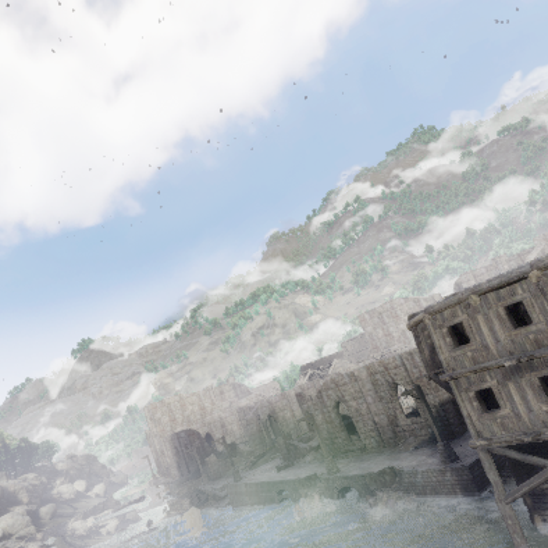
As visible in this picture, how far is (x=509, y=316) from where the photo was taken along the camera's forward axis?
17.5 metres

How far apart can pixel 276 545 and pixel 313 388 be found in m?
37.0

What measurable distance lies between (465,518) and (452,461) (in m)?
3.96

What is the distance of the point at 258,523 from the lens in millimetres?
33928

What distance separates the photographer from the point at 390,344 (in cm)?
5879

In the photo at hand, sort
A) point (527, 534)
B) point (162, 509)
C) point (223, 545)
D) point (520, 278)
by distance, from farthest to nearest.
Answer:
point (162, 509) → point (223, 545) → point (527, 534) → point (520, 278)

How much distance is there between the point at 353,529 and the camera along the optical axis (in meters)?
26.2

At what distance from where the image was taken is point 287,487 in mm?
36464

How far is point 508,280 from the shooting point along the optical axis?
1734cm

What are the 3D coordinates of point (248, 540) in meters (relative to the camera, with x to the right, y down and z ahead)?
(-1.97, 19.82, 30.97)

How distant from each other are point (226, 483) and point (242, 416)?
27929mm

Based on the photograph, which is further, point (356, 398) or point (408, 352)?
point (356, 398)

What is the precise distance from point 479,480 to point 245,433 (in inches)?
2272

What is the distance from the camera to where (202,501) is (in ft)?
164

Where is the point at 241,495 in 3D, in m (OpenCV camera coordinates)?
(-3.38, 22.34, 42.18)

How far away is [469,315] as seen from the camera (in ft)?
60.7

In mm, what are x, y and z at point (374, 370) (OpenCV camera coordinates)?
(7787, 7969, 35740)

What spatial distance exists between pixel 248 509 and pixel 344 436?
11.1 meters

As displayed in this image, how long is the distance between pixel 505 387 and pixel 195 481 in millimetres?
47228

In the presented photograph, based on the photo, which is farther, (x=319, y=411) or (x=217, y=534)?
(x=319, y=411)

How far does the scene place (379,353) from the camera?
179 ft

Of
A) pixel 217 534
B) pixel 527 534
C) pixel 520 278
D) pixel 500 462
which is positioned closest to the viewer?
pixel 520 278

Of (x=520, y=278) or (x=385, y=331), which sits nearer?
(x=520, y=278)
